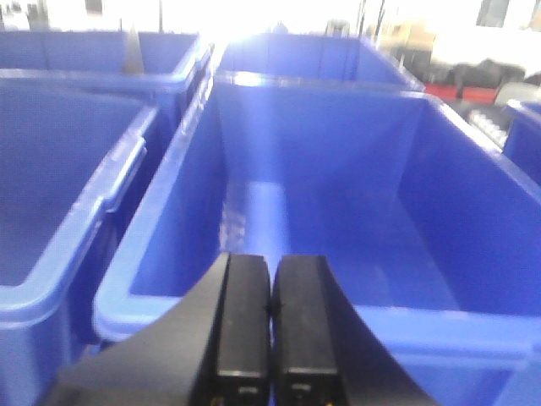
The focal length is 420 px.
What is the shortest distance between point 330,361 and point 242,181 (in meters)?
0.608

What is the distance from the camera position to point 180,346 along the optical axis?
7.4 centimetres

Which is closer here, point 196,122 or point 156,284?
point 156,284

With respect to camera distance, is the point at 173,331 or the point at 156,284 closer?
the point at 173,331

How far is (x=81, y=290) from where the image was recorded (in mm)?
300

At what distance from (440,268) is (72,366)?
1.780ft

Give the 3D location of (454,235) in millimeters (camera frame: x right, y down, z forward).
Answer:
(235, 62, 510)

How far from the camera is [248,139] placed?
651 millimetres

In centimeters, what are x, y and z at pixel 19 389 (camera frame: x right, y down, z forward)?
(-15.3, 13.0, 26.5)

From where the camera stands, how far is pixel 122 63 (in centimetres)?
84.6

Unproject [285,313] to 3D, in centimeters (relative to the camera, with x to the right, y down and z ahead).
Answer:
(0.5, 2.9, 9.4)

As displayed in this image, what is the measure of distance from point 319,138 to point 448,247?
247 millimetres

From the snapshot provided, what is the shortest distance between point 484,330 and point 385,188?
0.471 meters

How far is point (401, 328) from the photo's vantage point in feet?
0.762

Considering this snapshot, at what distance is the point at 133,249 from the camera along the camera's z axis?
27.0 centimetres

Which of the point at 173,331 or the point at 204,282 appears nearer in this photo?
the point at 173,331

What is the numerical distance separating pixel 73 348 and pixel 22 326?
72mm

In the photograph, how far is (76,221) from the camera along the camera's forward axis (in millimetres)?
297

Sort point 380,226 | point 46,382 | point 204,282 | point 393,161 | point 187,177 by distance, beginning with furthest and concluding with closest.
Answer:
1. point 393,161
2. point 380,226
3. point 187,177
4. point 46,382
5. point 204,282

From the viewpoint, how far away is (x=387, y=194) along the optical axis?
69.6 cm

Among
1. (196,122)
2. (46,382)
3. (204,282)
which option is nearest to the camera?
(204,282)

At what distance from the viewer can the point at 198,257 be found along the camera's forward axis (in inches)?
18.52

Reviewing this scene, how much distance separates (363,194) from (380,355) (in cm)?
63.0
